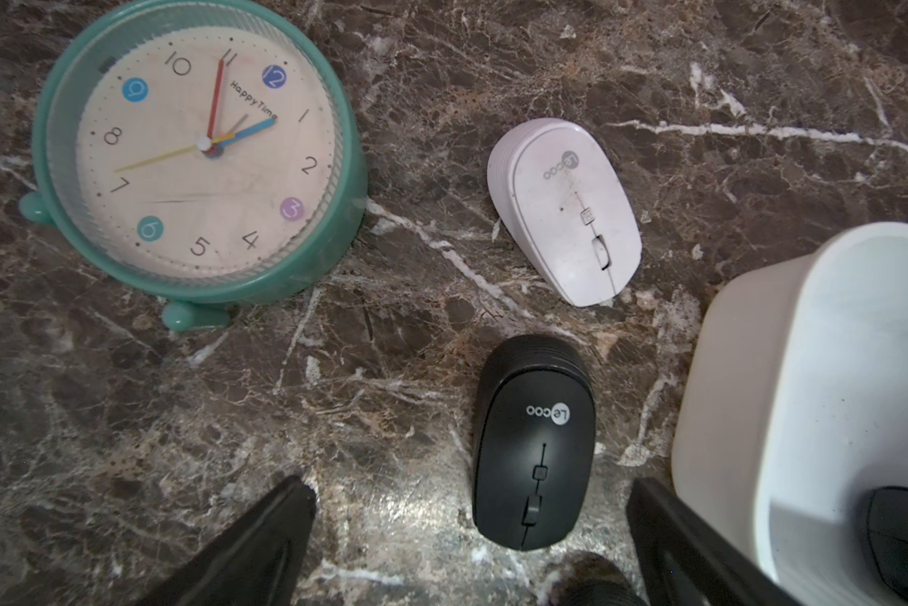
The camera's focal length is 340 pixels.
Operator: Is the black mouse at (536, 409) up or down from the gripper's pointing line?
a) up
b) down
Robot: b
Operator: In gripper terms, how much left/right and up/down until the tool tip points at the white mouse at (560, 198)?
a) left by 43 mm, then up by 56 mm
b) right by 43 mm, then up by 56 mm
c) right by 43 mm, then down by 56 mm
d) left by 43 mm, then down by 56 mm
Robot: b
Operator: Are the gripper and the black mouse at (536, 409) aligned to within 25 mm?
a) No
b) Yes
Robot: a
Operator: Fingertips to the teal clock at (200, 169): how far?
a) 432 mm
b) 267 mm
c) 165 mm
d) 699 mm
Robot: c
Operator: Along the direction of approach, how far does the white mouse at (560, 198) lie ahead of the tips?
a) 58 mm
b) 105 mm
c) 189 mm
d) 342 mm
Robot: b
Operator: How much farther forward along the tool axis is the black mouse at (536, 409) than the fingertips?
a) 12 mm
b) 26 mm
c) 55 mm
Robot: c
